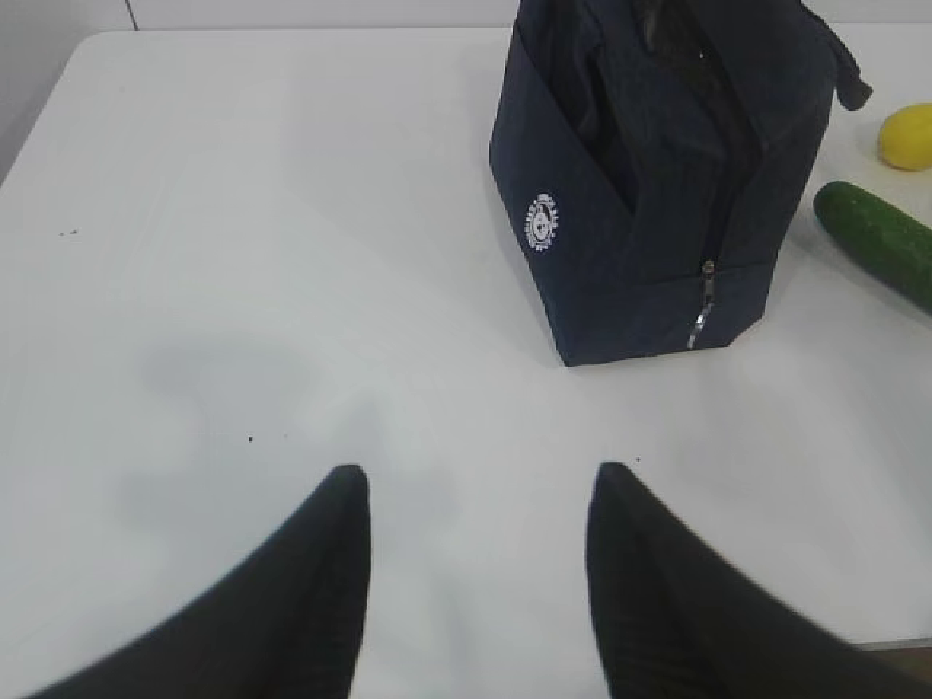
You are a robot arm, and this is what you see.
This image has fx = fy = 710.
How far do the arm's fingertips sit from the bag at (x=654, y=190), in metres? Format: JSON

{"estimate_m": 0.236}

